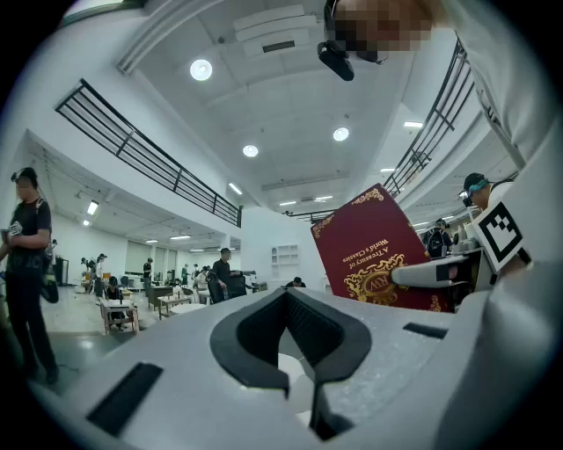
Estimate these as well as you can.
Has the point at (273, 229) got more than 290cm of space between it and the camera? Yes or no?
yes
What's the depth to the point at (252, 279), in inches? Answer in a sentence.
The point at (252, 279) is at a depth of 161.1in.
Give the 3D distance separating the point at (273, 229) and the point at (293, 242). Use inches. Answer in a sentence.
A string stretched from the point at (273, 229) to the point at (293, 242) would measure 35.2in.
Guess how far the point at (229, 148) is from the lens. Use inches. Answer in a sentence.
Along the camera's viewing axis, the point at (229, 148) is 188.4in out.
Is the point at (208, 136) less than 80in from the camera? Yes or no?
no
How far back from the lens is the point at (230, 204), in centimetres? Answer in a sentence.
The point at (230, 204) sits 488.4cm from the camera.
